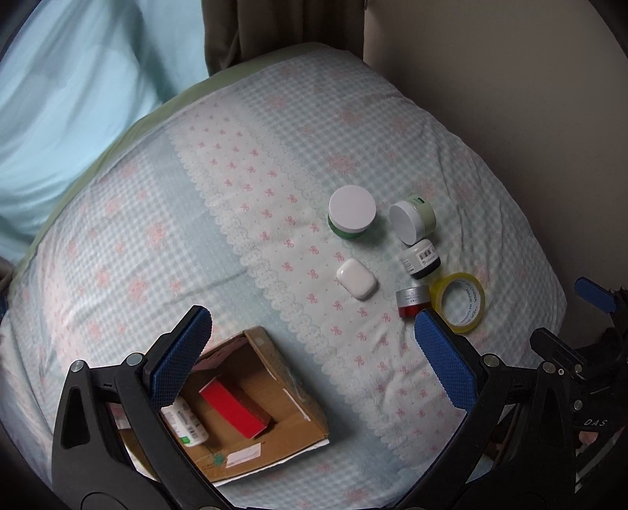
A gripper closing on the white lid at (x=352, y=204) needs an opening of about 0.068 meters.
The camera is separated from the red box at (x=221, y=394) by 0.273 meters.
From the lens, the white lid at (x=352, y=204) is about 0.340 meters away.
